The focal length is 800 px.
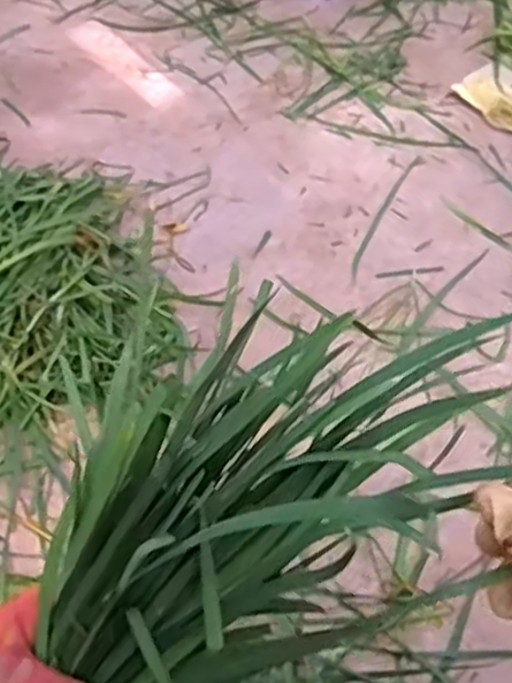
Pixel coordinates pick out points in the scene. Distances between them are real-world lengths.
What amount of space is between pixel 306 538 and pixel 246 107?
38.90 inches

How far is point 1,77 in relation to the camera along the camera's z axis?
1.24 m

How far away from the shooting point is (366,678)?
2.363 feet

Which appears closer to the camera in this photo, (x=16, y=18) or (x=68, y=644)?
(x=68, y=644)

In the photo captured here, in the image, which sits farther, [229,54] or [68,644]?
[229,54]

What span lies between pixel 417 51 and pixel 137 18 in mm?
483

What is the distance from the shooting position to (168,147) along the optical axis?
1146 mm

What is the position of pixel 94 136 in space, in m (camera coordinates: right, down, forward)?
(-0.243, -0.310, 1.171)

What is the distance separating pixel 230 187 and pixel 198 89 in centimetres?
23.7

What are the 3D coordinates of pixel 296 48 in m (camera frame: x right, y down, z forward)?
(0.067, -0.488, 1.301)

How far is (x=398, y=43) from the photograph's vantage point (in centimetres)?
132.1

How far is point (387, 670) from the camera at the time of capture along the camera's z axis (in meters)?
0.72

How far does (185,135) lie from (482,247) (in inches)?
18.01

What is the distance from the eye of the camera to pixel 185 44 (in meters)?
1.31

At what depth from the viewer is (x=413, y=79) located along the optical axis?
4.119 ft

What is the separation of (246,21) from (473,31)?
0.39 meters

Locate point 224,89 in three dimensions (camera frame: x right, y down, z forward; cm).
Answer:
(-4.9, -40.0, 123.5)

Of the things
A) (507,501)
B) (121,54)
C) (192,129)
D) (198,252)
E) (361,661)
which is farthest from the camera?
(121,54)

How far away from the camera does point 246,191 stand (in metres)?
1.10

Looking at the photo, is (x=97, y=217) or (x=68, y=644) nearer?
(x=68, y=644)

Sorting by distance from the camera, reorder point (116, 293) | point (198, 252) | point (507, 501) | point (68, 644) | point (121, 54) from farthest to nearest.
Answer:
point (121, 54) → point (198, 252) → point (116, 293) → point (68, 644) → point (507, 501)

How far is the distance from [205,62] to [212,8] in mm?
161

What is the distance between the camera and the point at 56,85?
1.24 metres
